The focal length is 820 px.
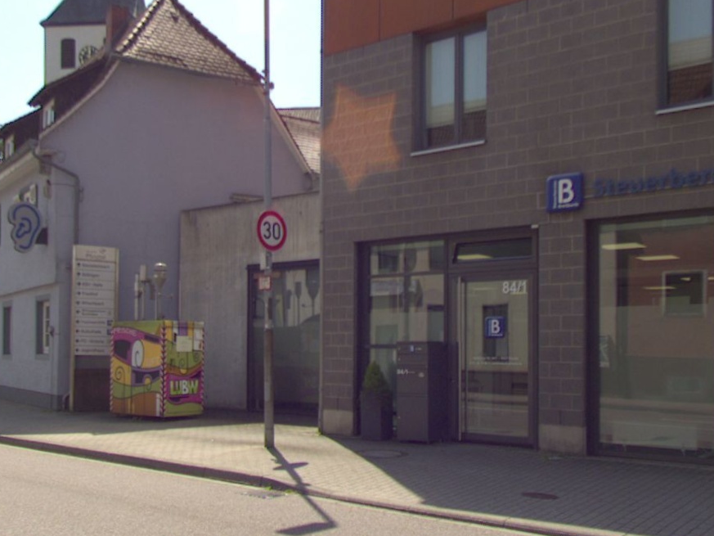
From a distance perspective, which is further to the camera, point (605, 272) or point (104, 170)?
point (104, 170)

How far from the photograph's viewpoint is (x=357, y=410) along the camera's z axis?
41.4ft

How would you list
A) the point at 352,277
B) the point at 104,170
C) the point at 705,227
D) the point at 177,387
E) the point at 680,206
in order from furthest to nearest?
the point at 104,170 → the point at 177,387 → the point at 352,277 → the point at 705,227 → the point at 680,206

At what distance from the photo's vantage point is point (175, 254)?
1881cm

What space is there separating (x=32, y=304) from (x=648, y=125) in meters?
14.2

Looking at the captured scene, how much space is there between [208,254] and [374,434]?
300 inches

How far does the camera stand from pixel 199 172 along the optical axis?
19.4 meters

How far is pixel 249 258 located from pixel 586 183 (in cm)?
848

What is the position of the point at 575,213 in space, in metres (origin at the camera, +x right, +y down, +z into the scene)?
(2.79, -0.66, 10.95)

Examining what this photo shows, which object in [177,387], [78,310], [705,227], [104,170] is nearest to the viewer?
[705,227]

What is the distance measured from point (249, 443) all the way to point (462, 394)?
3.12 meters

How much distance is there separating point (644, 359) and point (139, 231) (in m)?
11.7

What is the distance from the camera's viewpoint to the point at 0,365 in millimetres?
21315

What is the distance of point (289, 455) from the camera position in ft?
33.6

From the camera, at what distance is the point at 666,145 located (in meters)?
10.4

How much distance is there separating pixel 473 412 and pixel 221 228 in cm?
838

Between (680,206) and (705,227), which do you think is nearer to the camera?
(680,206)

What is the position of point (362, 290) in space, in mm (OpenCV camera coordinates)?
(61, 339, 12940)

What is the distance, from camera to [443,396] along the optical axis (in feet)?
39.0

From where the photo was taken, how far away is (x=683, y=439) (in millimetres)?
10356

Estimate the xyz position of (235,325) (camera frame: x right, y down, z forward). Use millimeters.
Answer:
(-2679, 1204, 17584)

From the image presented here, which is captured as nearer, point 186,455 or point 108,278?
point 186,455

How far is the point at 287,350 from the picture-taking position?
18.9 m
